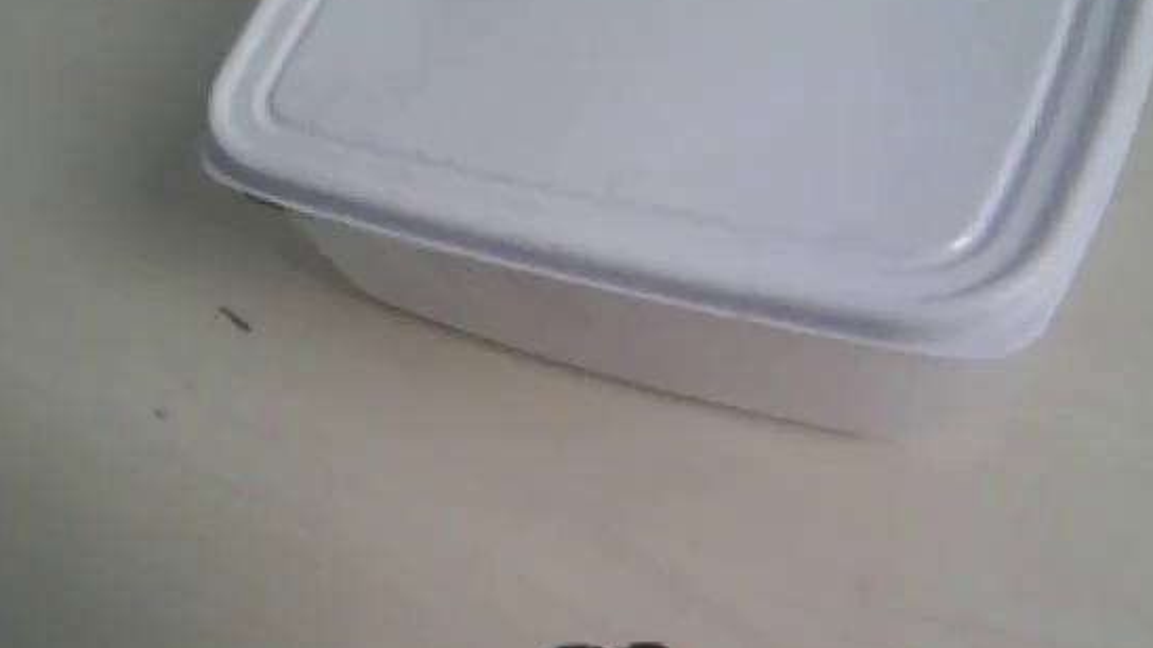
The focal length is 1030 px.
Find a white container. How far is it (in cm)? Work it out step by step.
Location: (804, 194)
Opposite edges: (272, 201), (1105, 201)
Span in the image = 1105 − 272 = 833 px
True span ≈ 16.4 cm
Distance = focal length × true span ÷ span in the image = 1030 × 16.4 ÷ 833 = 20.3 cm
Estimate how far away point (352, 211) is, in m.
0.22
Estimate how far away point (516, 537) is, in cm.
24.1
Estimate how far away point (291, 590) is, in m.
0.25
